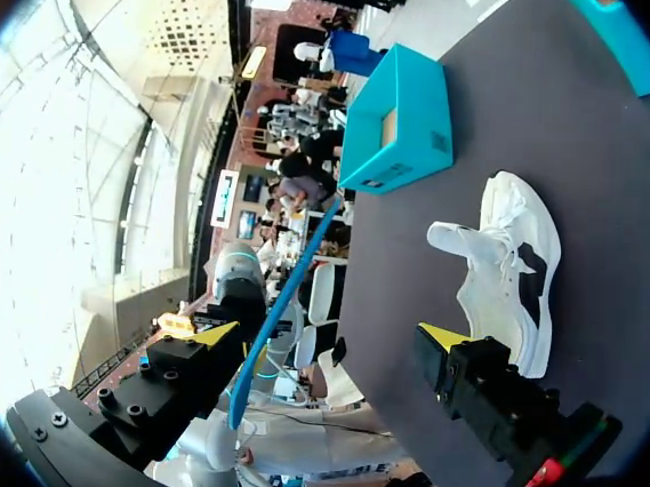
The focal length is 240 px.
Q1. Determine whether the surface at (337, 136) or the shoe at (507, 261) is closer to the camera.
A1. Pretty sure it's the shoe at (507, 261).

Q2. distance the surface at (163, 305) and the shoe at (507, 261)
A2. roughly 729.3 centimeters

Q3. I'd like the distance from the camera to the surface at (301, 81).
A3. The camera is 464.9 centimeters from the surface at (301, 81).

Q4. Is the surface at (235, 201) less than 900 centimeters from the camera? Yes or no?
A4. Yes.

